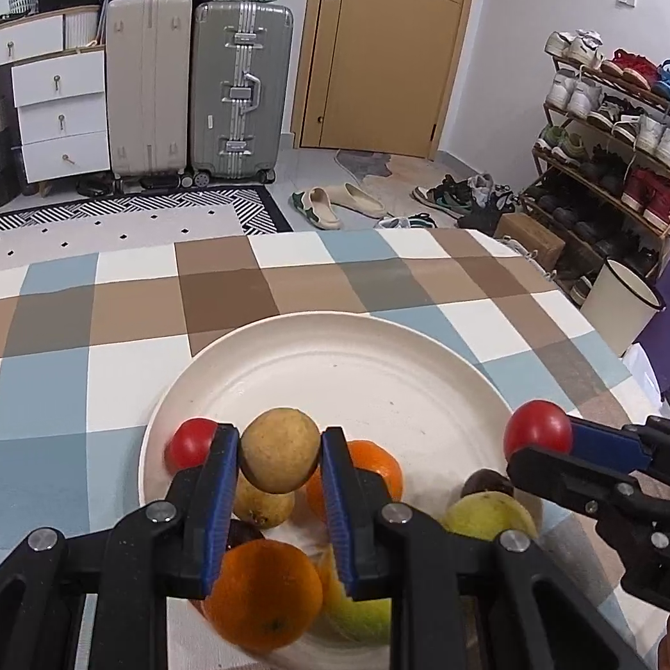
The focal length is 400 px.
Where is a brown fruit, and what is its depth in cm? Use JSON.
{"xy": [280, 444], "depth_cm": 11.2}
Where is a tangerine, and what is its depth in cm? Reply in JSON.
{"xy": [262, 603], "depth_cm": 11.4}
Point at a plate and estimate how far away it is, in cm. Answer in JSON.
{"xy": [398, 389], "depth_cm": 25.7}
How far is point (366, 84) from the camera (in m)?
2.420
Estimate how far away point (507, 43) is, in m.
1.875
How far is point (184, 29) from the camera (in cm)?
133.5
